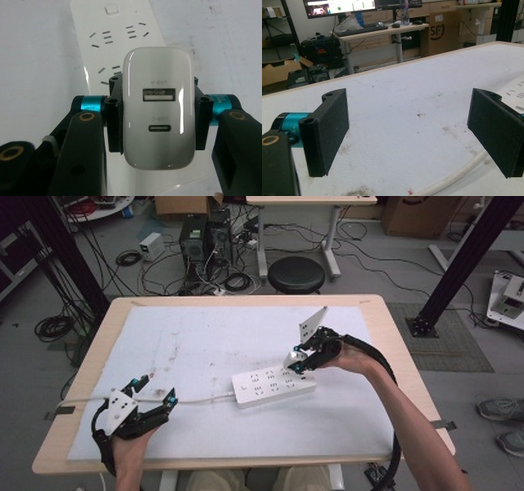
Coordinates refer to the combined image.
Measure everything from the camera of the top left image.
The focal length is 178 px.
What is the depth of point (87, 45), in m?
0.179
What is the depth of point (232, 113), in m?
0.079
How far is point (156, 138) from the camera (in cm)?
9.1
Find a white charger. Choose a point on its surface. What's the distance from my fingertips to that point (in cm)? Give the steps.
Where the fingertips would meet: at (151, 111), depth ≈ 11.2 cm
White charger: at (157, 108), depth ≈ 9.1 cm
Ahead = object depth - fingertip depth = 9.1 - 11.2 = -2.1 cm
Right of the fingertips ≈ 0.2 cm
Down from the fingertips ≈ -0.3 cm
Total distance = sqrt(ahead^2 + right^2 + down^2) = sqrt((-2.1)^2 + 0.2^2 + (-0.3)^2) = 2.1 cm
